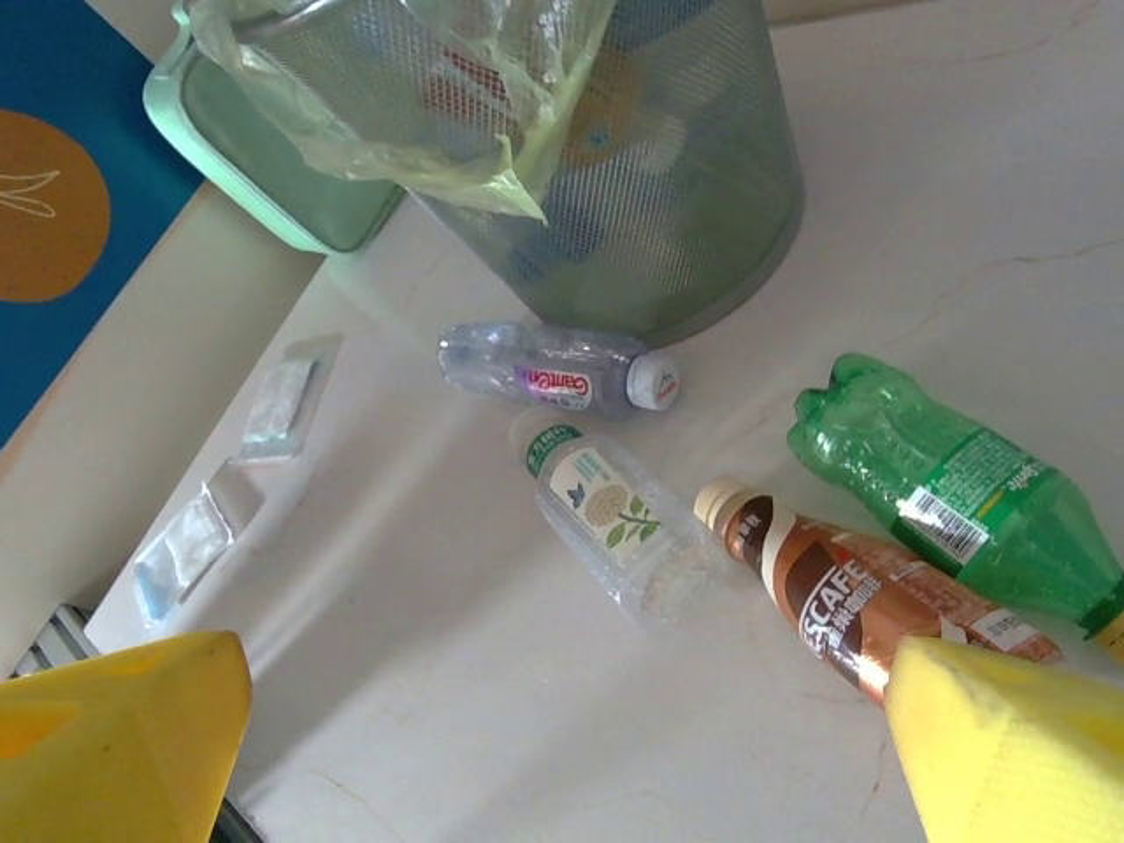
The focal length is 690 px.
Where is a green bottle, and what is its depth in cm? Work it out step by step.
Pixel: (949, 483)
Endpoints: (925, 559), (1002, 438)
Size in the image = √((1002 − 925)² + (559 − 438)²) = 143 px
Actual size ≈ 5.8 cm
Distance from the camera = focal length × actual size ÷ size in the image = 690 × 5.8 ÷ 143 = 28.0 cm
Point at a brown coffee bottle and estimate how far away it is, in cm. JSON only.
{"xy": [861, 598], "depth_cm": 27.0}
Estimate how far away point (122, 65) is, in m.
0.638
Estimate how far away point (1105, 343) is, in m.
0.325
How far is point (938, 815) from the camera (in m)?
0.084
